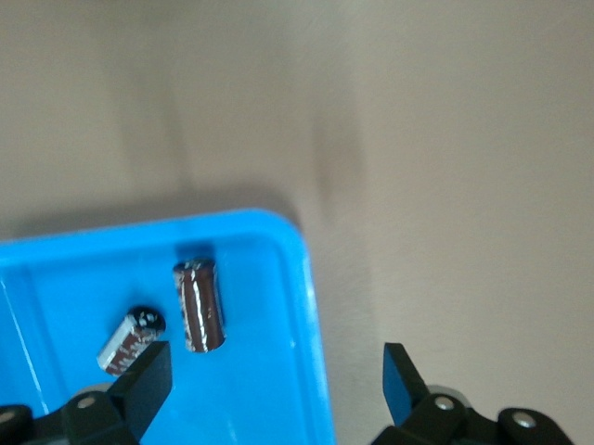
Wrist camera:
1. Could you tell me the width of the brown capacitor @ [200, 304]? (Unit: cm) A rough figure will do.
3 centimeters.
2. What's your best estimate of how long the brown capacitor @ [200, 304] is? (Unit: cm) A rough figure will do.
6 centimeters.
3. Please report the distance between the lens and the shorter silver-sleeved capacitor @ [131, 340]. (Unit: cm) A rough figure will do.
26 centimeters.
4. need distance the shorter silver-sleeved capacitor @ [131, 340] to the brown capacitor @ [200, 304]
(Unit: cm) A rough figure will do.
7 centimeters.
